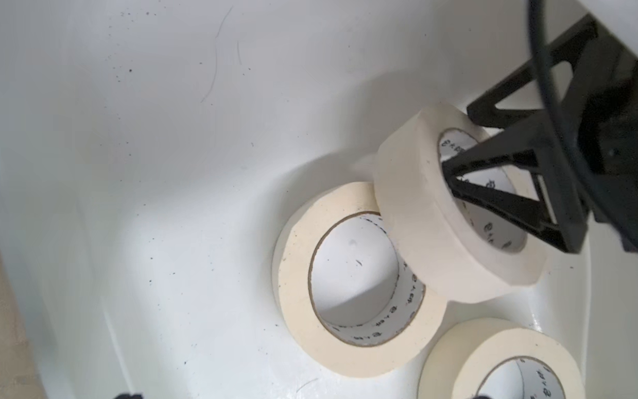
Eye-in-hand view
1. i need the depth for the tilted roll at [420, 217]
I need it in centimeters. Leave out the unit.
19.4
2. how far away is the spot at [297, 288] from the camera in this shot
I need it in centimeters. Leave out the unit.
20.5
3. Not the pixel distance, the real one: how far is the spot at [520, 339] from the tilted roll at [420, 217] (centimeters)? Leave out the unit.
12.3
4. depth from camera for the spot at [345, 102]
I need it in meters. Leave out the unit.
0.253
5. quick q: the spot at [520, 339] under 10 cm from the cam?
No.
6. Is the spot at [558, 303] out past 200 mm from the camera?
Yes.
